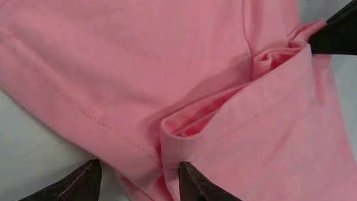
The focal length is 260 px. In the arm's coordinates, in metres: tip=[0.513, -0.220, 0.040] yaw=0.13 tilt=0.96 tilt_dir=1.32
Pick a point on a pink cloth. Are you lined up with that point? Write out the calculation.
Pink cloth: pixel (139, 61)
Spot straight below the gripper: (137, 167)
Offset right in the picture ≈ 0.001 m
Offset up in the picture ≈ 0.058 m
Picture right, in the arm's axes = (cos(yaw), sin(yaw)) = (cos(0.13), sin(0.13)) = (0.992, 0.130)
Picture up, in the arm's axes = (-sin(yaw), cos(yaw)) = (-0.130, 0.992)
Move = offset right * picture right + offset up * picture up = 0.001 * (0.992, 0.130) + 0.058 * (-0.130, 0.992) = (-0.007, 0.058) m
New position = tip + move = (0.513, -0.220) + (-0.007, 0.058) = (0.506, -0.162) m
Length of the move = sqrt((-0.007)^2 + 0.058^2) = 0.058 m
Lined up (within 0.02 m)? 0.058 >= 0.02, so no
